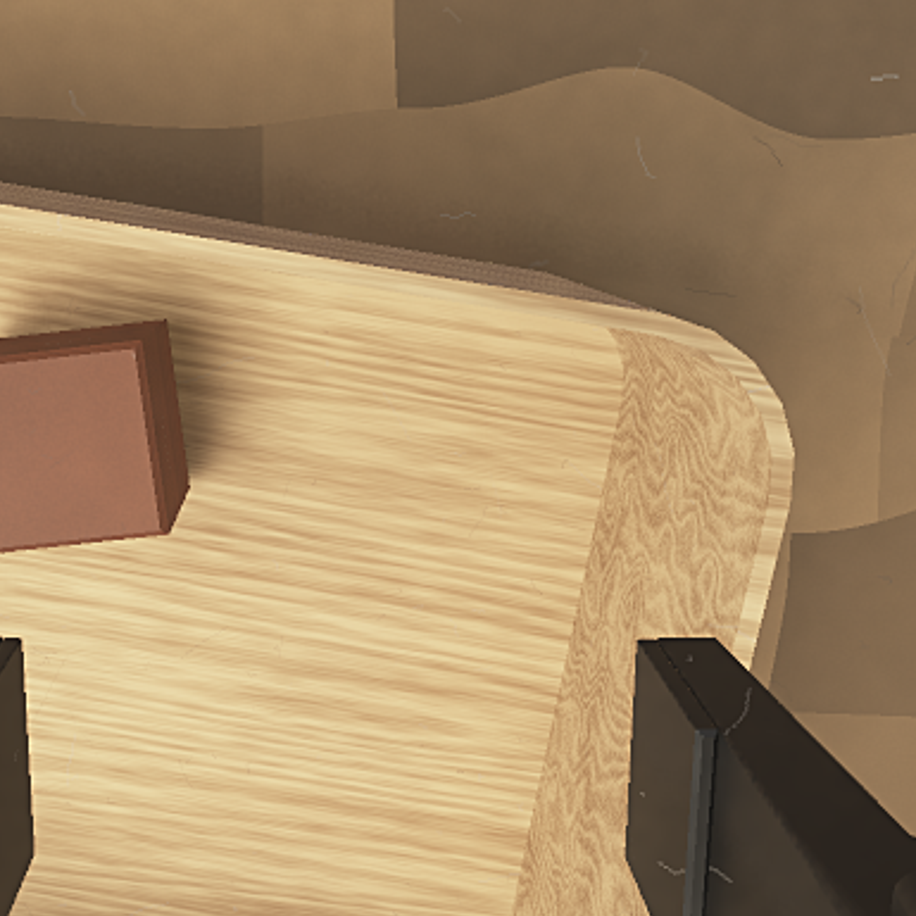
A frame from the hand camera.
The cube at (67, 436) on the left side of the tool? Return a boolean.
true
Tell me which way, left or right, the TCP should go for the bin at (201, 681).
left
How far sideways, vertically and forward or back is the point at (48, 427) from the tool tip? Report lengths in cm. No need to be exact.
5 cm left, 0 cm up and 12 cm forward
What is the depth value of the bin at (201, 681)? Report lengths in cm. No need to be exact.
about 26 cm
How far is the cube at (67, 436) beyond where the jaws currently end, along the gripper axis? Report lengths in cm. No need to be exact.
about 12 cm
